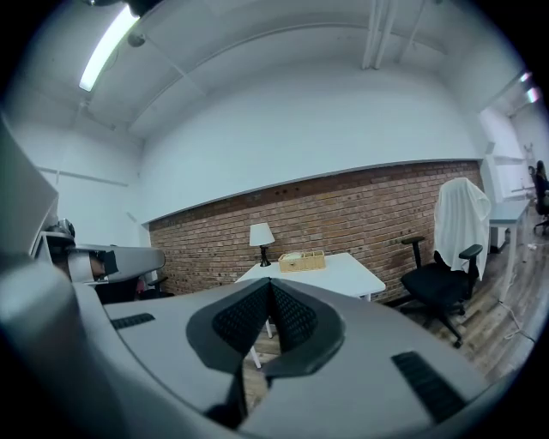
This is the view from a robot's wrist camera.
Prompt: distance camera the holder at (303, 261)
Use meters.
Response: 0.81

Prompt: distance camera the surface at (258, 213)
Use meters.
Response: 1.26

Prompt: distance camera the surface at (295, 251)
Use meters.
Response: 1.16

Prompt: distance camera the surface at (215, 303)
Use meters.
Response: 0.06

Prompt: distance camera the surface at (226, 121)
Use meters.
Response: 1.25

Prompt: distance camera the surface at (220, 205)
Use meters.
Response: 1.37

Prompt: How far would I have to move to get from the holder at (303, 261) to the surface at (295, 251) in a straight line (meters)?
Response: 0.36

